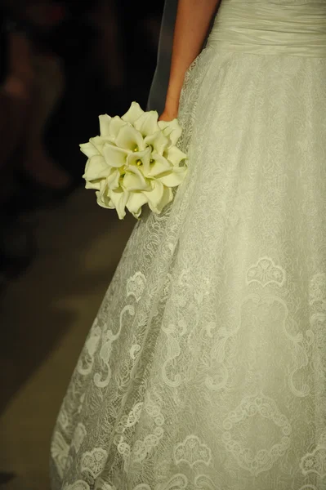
(1) Pixel (250, 316) is how far from the camera? Reply in plain English.
Solution: Roughly 1.74m.
(2) From where this photo was taken, how far away is pixel (125, 155)? Reply in plain English.
Solution: Roughly 1.78m from the viewpoint.
(3) The flower petal seen at (119, 200) and the bridal bouquet seen at (134, 162): distance? Reply in plain English.
Solution: Looks like 0.08m.
(4) Give the depth of the bridal bouquet relative to the camera. Reply in plain English.
Solution: Estimated at 1.77m.
(5) How far does the camera sit from pixel (256, 401)? Reply in plain English.
Solution: About 1.72m.
(6) Give the depth of the flower petal seen at (119, 200) relative to the camera. Reply in plain English.
Solution: Around 1.79m.
(7) I'm wondering how far pixel (256, 401) is from pixel (236, 320). Reply in plain English.
Solution: Straight line: 0.15m.
